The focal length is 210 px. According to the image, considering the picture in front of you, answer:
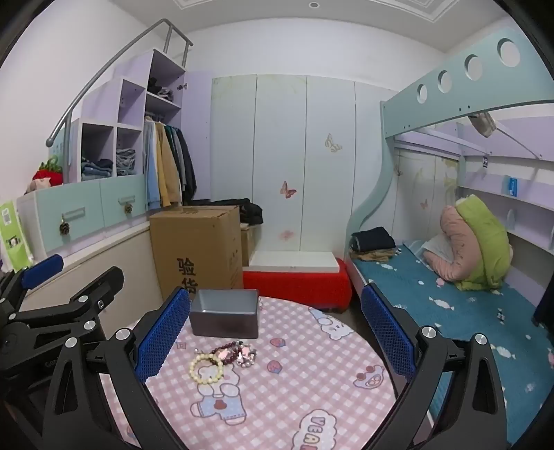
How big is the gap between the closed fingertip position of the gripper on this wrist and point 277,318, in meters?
0.390

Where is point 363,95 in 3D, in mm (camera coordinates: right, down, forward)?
(744, -1118, 1403)

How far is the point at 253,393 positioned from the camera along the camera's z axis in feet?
0.903

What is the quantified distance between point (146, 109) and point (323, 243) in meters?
1.812

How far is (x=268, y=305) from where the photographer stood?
53.2 cm

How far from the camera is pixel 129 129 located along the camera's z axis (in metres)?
0.945

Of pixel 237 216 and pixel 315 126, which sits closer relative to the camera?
pixel 237 216

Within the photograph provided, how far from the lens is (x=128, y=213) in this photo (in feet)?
3.300

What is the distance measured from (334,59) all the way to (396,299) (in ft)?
6.135

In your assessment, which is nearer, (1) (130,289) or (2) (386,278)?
(1) (130,289)

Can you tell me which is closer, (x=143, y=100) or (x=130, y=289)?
(x=130, y=289)

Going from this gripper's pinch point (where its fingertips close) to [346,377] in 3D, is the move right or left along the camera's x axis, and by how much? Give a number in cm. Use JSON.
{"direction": "right", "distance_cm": 12.9}

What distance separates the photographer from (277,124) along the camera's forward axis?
5.064 feet

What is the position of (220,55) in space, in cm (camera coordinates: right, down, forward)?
(-47.1, -154.4, 138.4)

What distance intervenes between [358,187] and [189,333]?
1.598m

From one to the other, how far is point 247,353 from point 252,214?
1.209 meters

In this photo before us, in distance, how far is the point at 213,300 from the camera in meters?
0.486

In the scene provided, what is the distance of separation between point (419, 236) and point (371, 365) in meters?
1.785

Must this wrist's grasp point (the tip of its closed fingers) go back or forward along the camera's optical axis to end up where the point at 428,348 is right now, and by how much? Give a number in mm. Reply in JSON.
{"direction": "back", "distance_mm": 76}

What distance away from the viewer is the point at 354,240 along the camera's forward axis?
1539 mm

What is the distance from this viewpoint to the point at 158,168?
114.8 centimetres

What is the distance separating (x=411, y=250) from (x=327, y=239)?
0.770m

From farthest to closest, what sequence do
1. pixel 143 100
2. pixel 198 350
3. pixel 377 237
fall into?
pixel 377 237 > pixel 143 100 > pixel 198 350

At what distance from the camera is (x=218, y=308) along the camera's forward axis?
0.494 m

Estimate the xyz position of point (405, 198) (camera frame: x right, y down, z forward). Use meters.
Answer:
(1.143, -0.271, 1.584)

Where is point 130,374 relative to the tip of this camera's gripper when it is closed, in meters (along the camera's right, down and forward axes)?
(-0.047, 0.010, -0.084)

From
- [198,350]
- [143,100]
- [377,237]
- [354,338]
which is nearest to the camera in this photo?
[198,350]
